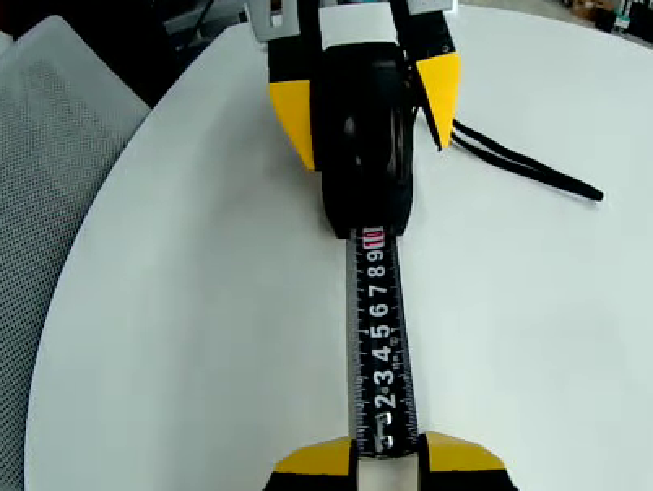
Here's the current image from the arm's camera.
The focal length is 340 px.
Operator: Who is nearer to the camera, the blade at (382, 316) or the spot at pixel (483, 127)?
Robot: The blade at (382, 316) is the nearer one.
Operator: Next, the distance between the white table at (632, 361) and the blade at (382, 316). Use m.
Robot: About 0.13 meters, straight-line.
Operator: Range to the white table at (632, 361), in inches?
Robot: The camera is 4 inches from the white table at (632, 361).
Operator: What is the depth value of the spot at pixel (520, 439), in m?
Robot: About 0.11 meters.
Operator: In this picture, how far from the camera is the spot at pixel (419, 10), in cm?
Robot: I'd estimate 13 centimeters.
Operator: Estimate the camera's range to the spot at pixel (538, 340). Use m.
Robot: Roughly 0.13 meters from the viewpoint.
